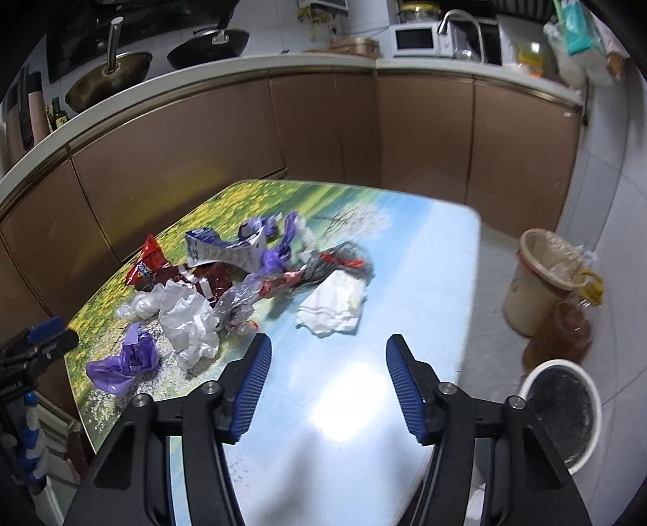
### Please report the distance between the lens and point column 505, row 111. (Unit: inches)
Depth: 23.9 in.

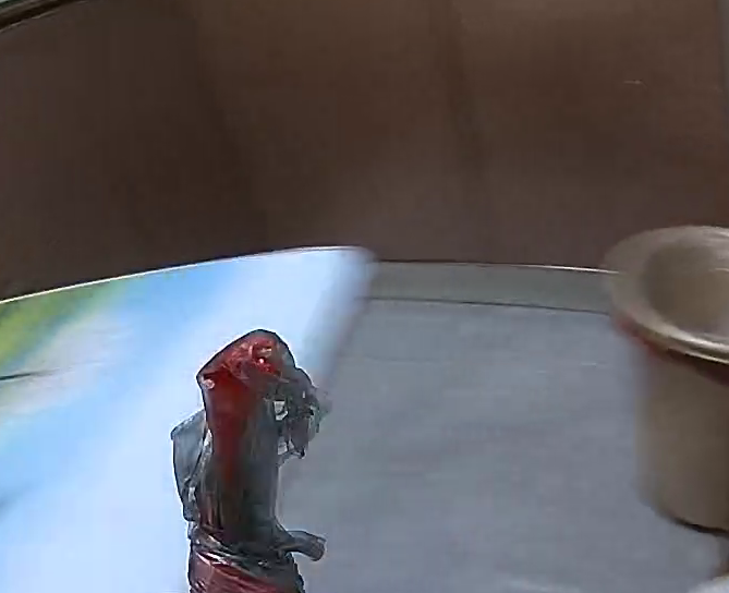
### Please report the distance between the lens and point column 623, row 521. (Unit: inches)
Depth: 29.7 in.

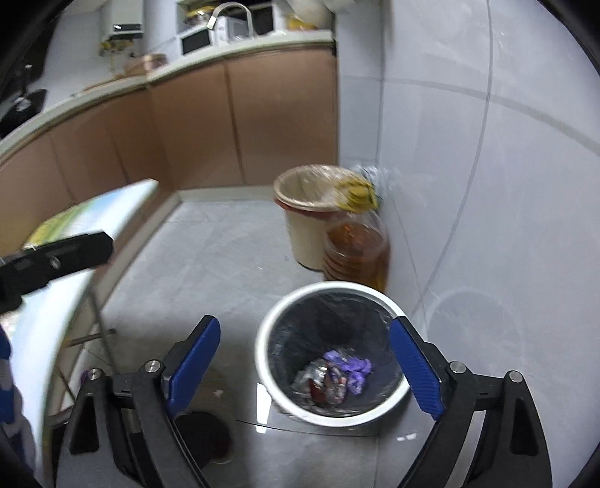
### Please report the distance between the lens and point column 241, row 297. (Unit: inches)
Depth: 28.2 in.

